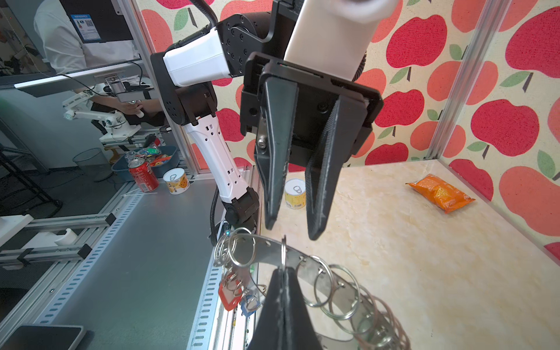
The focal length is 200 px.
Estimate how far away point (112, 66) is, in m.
0.695
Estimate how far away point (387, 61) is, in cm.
64.3
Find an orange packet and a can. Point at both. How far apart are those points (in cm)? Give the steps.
Orange packet: at (450, 198), depth ≈ 57.6 cm
Can: at (138, 166), depth ≈ 70.7 cm
Offset in the image plane ≈ 101.6 cm
Depth offset = 70.7 − 57.6 = 13.1 cm
Straight-line distance = √(offset in the image plane² + depth offset²) = √(101.6² + 13.1²) = 102.4 cm
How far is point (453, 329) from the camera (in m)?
0.379
